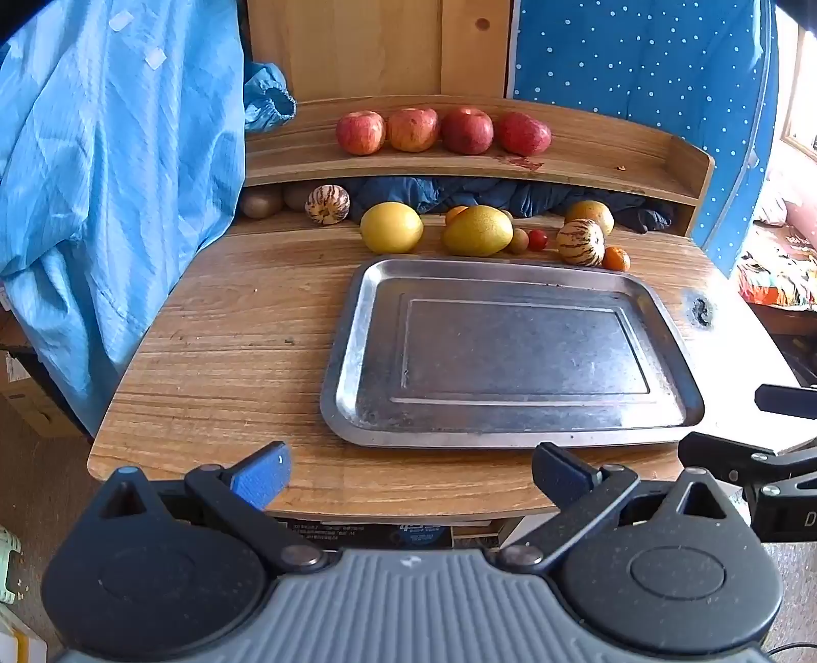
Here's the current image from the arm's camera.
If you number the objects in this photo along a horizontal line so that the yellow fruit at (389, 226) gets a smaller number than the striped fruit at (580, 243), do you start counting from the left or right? left
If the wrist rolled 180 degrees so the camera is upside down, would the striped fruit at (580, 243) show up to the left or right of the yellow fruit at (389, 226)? left
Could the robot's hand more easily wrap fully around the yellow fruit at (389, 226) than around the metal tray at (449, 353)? yes
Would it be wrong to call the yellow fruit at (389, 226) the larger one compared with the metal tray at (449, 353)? yes
